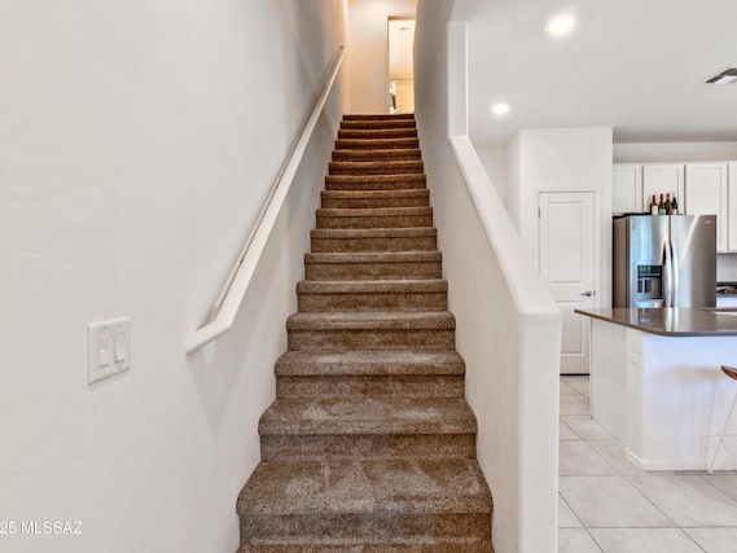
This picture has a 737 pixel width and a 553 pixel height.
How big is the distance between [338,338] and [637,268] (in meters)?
3.39

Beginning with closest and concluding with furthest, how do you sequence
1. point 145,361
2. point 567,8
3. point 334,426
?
point 145,361, point 334,426, point 567,8

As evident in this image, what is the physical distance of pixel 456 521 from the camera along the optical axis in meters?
1.52

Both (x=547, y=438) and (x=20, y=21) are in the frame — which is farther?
(x=547, y=438)

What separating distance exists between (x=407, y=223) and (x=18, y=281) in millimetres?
2759

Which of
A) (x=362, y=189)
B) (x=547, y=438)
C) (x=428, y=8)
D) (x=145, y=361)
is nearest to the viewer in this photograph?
(x=145, y=361)

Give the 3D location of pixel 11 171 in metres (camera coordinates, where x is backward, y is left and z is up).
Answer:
(-0.67, 0.56, 0.17)

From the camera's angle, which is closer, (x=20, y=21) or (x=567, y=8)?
(x=20, y=21)

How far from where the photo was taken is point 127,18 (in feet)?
3.06

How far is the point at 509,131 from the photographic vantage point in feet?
14.9

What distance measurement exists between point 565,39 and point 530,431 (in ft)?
8.52

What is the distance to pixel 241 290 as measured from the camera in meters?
1.37

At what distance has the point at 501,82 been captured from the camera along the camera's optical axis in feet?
10.9

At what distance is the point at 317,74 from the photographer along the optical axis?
136 inches

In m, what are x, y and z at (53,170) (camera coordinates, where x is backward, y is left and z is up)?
(-0.74, 0.55, 0.19)

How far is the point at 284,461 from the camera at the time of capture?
182cm

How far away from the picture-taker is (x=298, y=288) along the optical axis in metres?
2.60

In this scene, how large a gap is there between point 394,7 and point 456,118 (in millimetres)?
5439

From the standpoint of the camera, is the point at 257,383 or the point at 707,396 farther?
the point at 707,396

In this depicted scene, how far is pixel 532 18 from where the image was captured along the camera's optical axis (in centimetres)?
240

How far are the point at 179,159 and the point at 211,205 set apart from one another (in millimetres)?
220

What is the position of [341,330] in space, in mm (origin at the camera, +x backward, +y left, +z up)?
(-2328, 152, -307)

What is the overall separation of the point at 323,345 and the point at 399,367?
52cm
